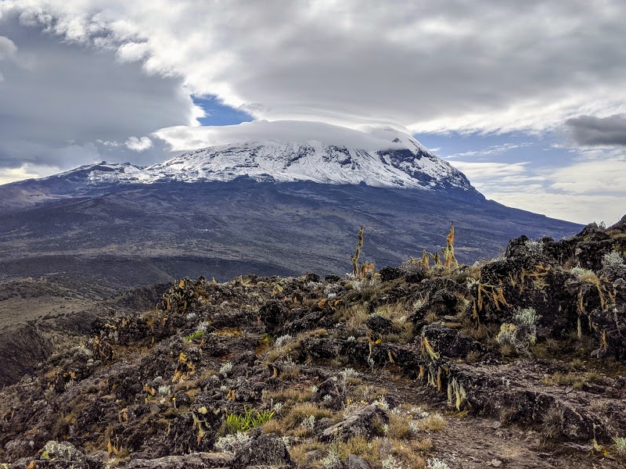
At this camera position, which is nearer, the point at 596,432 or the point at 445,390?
the point at 596,432

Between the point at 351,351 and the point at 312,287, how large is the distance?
28.2ft

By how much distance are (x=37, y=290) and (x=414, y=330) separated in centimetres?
7112

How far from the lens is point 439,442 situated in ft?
21.3

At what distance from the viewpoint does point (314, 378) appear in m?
9.64

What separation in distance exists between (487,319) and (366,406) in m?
4.05

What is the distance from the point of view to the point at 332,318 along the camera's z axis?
13337mm

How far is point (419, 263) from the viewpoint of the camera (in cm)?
1768

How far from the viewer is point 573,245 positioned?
11.3 m

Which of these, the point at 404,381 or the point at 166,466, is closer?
the point at 166,466

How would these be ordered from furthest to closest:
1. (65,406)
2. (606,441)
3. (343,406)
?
(65,406) > (343,406) > (606,441)

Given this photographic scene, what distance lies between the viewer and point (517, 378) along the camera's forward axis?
7.57 meters

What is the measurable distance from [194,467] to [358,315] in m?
7.22

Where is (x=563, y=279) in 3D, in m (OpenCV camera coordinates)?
(5.34, 0.96, 9.06)

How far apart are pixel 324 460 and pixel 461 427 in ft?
8.22

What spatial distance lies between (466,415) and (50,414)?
11576 mm

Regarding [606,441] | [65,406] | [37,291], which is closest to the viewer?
[606,441]

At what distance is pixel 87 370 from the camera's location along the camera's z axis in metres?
15.1

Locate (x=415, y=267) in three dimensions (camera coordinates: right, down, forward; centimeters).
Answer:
(413, 132, 1697)

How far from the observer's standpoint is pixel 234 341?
44.7ft

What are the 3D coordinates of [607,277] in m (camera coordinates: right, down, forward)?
(6.04, 0.89, 8.69)

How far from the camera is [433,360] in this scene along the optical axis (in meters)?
8.73

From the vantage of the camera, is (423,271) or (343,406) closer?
(343,406)
